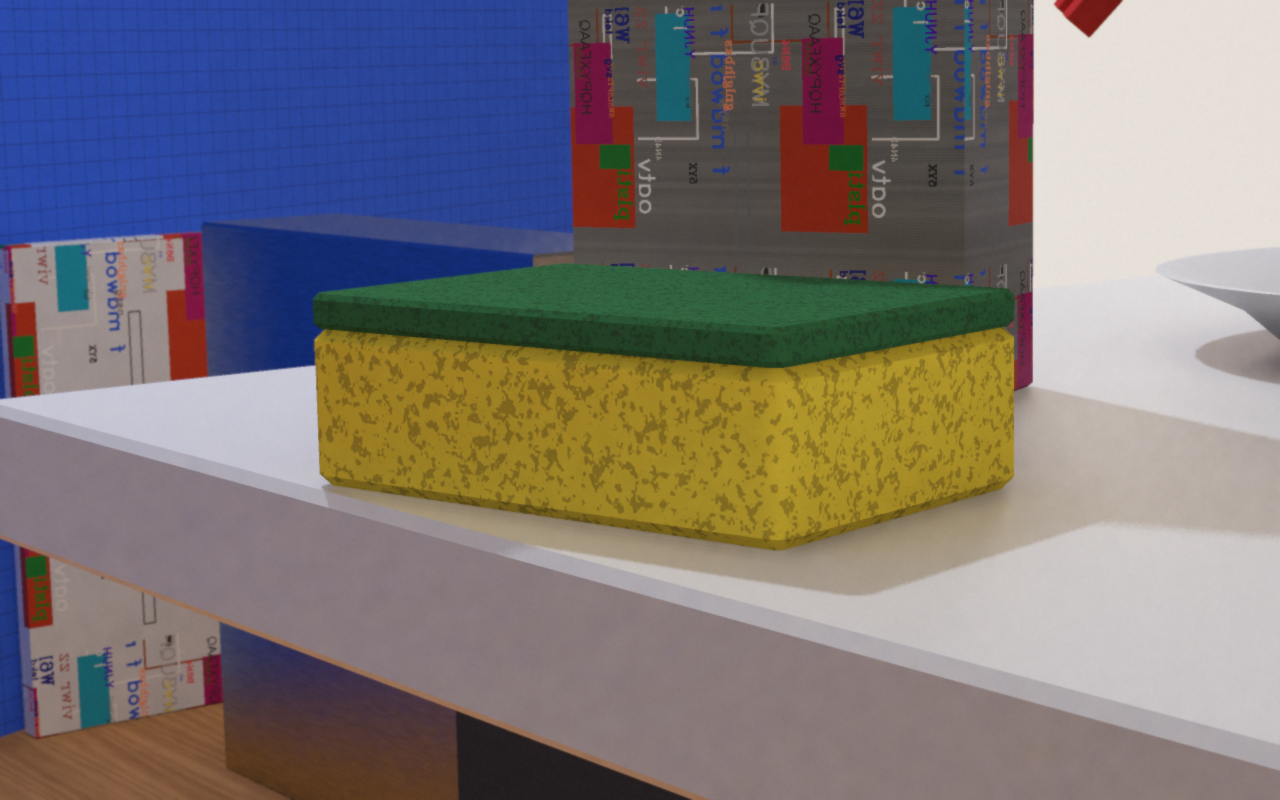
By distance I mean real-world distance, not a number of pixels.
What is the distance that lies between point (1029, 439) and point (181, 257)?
128.44 inches

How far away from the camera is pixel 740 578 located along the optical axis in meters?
0.337

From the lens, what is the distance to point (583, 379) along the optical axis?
0.373m

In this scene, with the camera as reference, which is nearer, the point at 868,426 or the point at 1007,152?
the point at 868,426

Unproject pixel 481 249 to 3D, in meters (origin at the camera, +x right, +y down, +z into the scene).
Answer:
(-0.179, -0.170, 2.741)

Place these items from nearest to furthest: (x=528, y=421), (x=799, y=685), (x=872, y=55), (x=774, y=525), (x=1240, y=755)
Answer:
1. (x=1240, y=755)
2. (x=799, y=685)
3. (x=774, y=525)
4. (x=528, y=421)
5. (x=872, y=55)

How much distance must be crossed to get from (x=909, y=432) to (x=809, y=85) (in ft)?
0.447

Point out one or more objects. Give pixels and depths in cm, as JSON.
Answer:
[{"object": "sponge", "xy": [670, 397], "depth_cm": 36.2}]

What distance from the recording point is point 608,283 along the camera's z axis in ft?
1.372

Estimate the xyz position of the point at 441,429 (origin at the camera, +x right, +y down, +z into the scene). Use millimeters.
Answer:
(-32, 5, 394)

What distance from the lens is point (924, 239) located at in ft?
1.588

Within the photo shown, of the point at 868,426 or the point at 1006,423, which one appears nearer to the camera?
the point at 868,426

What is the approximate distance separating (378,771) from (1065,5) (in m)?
2.046

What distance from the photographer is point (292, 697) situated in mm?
3209

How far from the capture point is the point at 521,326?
0.380m

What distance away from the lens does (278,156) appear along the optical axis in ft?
13.267

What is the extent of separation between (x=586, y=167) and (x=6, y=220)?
123.89 inches

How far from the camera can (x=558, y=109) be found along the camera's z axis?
4768 mm
